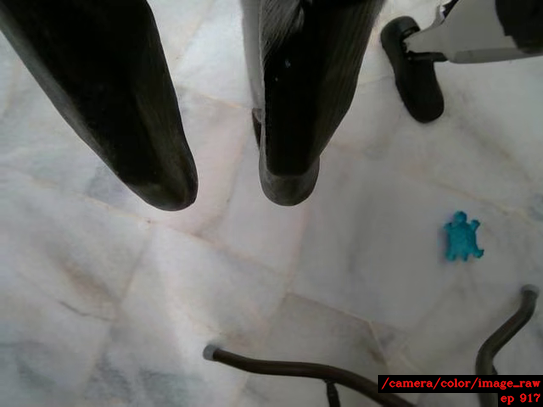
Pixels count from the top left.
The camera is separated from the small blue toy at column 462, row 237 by 24.9in.
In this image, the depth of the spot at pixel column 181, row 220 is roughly 25.2in.
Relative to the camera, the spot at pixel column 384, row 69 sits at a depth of 25.3in.
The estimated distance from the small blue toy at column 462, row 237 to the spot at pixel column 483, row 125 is 8.6in.
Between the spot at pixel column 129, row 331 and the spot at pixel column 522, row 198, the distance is 31.2in.
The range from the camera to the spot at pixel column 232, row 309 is 25.4in.
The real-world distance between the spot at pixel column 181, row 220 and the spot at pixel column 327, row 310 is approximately 12.7in.
